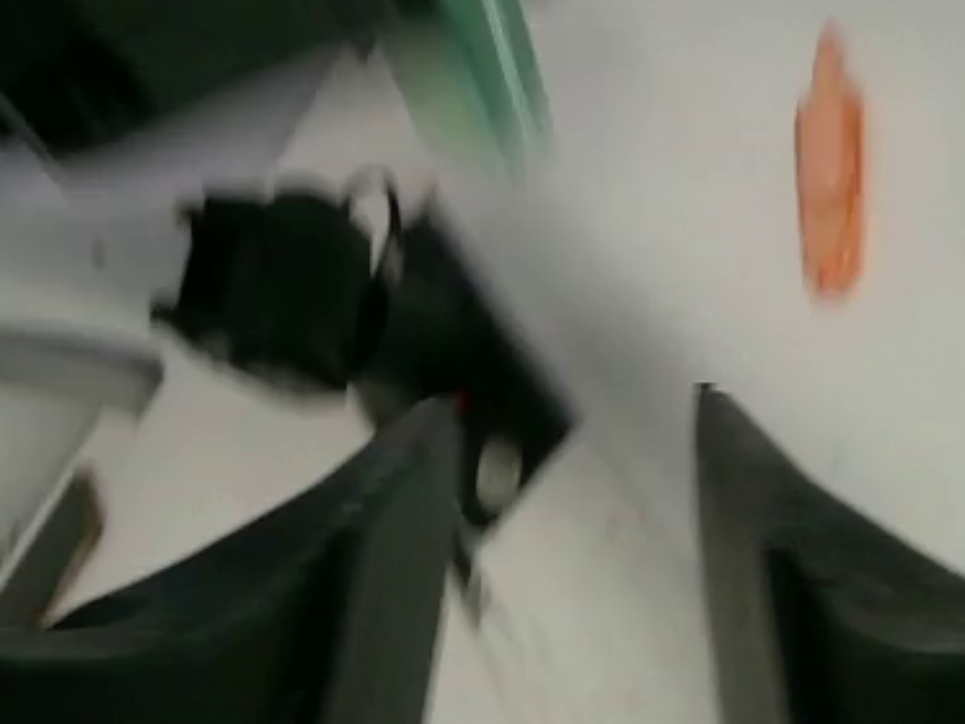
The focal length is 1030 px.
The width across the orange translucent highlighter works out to three centimetres.
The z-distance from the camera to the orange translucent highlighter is forty-one centimetres.
